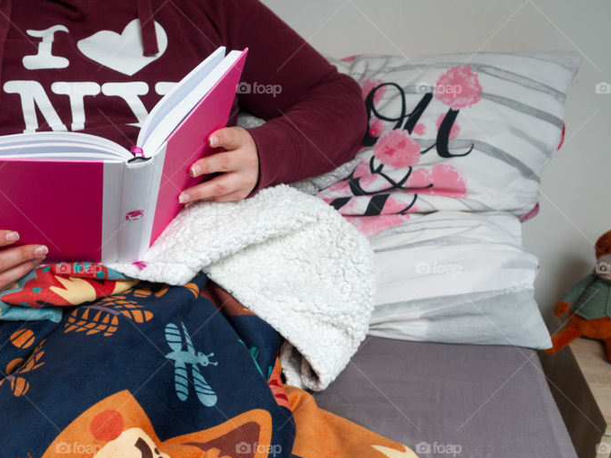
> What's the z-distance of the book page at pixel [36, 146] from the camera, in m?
Around 0.53 metres
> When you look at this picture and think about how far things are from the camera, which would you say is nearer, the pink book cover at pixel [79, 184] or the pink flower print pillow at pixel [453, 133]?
The pink book cover
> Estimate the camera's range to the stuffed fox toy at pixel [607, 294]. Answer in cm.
Around 104 centimetres
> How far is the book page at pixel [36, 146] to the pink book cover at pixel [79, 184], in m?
Around 0.04 metres
